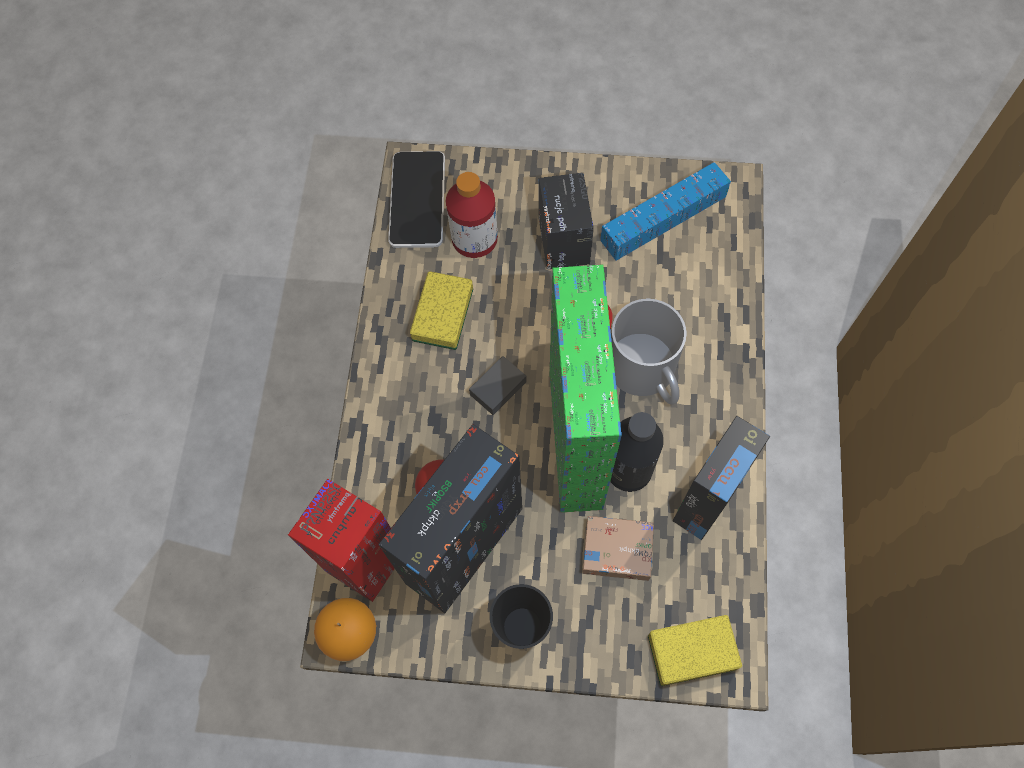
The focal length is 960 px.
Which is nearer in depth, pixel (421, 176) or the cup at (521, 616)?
The cup at (521, 616)
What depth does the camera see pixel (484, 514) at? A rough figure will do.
1.0m
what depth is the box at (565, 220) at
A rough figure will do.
1.2m
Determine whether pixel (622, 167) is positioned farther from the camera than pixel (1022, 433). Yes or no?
Yes
